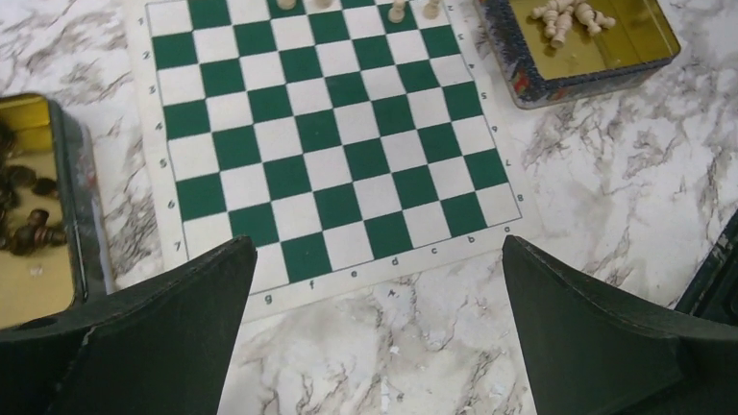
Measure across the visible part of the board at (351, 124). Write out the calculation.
Real size ≈ 33.2 cm
Edge pixels: (146, 162), (493, 99)
Size in pixels = √((493 - 146)² + (162 - 99)²) = 353 px
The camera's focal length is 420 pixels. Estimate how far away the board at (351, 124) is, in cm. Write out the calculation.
Depth = focal length × real size / size in pixels = 420 × 33.2 / 353 = 39.5 cm
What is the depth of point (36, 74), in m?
0.36
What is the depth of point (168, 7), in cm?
40.1
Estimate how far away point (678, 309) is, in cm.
40.3
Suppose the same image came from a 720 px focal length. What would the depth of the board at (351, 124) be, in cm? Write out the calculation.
Depth = focal length × real size / size in pixels = 720 × 33.2 / 353 = 67.7 cm
